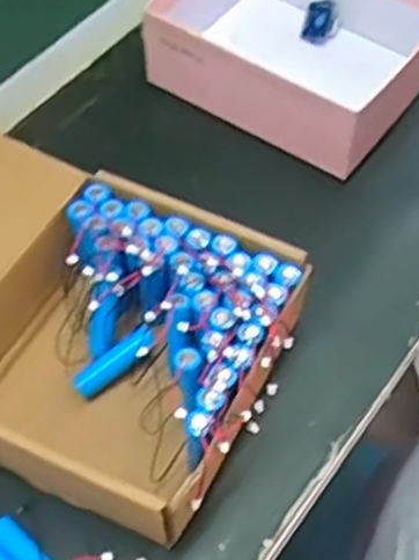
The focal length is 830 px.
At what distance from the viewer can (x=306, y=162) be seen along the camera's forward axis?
0.561 m

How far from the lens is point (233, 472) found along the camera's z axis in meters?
0.433

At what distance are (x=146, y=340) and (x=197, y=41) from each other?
0.214 metres

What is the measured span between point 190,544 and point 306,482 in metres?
0.069

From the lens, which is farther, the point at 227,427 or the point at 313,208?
the point at 313,208

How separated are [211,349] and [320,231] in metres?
0.160

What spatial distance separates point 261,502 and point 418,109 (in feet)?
0.987

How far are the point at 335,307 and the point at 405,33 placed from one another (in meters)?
0.223

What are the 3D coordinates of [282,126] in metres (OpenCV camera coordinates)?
(0.048, -0.098, 0.551)

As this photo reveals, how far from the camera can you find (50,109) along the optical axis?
60.2 cm

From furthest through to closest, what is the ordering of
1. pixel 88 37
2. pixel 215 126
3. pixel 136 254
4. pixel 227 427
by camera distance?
pixel 88 37 > pixel 215 126 > pixel 136 254 > pixel 227 427

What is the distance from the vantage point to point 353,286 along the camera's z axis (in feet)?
1.682

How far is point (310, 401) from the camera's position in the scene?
462mm

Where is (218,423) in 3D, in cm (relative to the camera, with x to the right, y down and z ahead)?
(0.4, 6.8, 38.9)

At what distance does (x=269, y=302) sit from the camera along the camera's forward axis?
0.430 m

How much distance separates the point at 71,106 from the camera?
605 millimetres

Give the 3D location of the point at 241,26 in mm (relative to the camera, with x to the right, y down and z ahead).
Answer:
(24, -186, 640)

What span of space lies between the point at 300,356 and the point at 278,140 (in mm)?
158

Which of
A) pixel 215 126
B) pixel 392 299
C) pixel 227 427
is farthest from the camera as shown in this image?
pixel 215 126

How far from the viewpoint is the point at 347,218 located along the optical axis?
538 millimetres

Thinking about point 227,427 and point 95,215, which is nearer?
point 227,427

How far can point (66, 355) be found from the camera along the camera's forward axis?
0.448 meters

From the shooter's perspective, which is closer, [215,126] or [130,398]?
[130,398]
